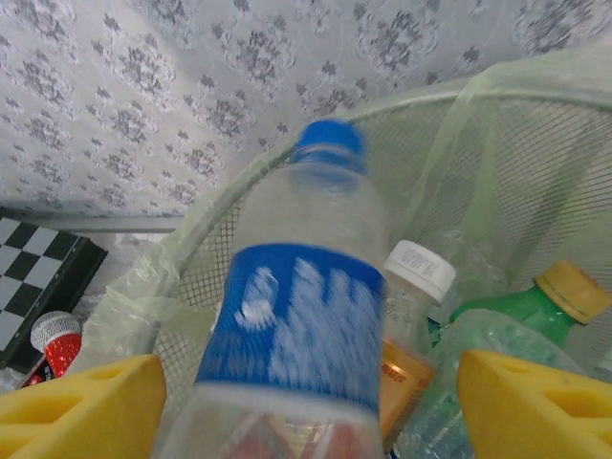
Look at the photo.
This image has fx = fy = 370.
> How far must the end effector travel sideways and vertically to aim directly at the blue label located at (298,329) in centimetres? Reply in plain English.
Translate 0.3 centimeters left and 1.0 centimeters up.
> Tell me the gap between the fingertips and the bottle located at (288,380). (in centimetres) Reply in plain English.
0.9 centimeters from the fingertips.
